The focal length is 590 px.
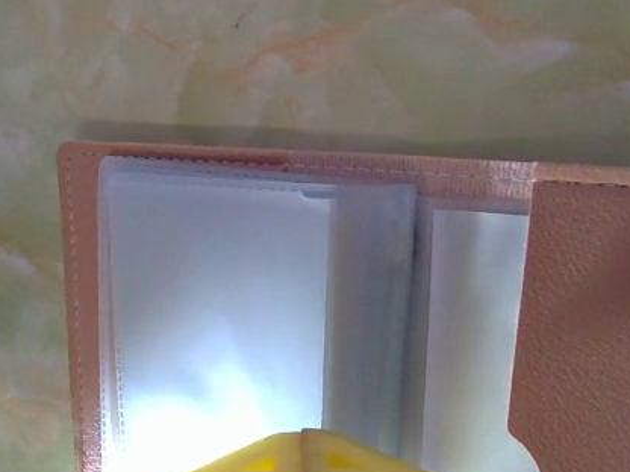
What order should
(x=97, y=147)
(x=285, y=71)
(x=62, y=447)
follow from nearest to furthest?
(x=285, y=71)
(x=97, y=147)
(x=62, y=447)

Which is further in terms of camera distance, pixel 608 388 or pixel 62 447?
pixel 62 447

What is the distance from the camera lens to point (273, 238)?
0.369 feet

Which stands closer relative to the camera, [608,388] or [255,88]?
[608,388]

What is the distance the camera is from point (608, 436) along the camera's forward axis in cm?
9.3

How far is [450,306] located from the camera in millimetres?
102

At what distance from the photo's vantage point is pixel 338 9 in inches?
4.20

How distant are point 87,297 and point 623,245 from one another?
115 millimetres

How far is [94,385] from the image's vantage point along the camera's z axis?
145 millimetres

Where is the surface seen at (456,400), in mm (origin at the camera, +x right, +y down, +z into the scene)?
(24, 28, 103)

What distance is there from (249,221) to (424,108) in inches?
1.54

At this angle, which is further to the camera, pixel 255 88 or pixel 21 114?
pixel 21 114

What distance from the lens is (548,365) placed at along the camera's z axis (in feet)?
0.314

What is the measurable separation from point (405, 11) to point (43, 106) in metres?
0.093

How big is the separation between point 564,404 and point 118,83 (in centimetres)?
11.0

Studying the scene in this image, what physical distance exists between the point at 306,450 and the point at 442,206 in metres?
0.046

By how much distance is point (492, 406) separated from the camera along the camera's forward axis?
10.1 cm

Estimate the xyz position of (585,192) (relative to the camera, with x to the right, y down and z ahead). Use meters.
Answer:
(0.041, -0.007, 0.091)

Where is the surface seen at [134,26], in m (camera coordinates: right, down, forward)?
(-0.040, -0.046, 0.127)

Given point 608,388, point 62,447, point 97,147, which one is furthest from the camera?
point 62,447

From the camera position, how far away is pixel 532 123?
0.313ft

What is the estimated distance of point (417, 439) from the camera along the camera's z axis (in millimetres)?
108

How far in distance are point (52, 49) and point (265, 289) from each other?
0.081m
